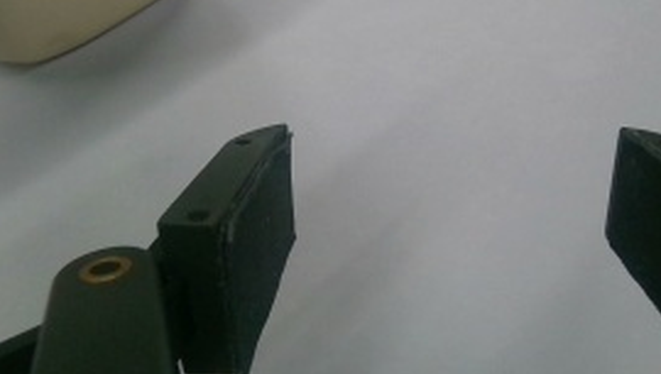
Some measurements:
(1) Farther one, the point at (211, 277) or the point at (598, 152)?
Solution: The point at (598, 152).
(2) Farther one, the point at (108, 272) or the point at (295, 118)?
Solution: The point at (295, 118).
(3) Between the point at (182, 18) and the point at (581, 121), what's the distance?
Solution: Approximately 0.154 m.
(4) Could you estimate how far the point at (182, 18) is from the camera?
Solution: Looks like 0.195 m.
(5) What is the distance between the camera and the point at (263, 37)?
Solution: Depth: 0.195 m.
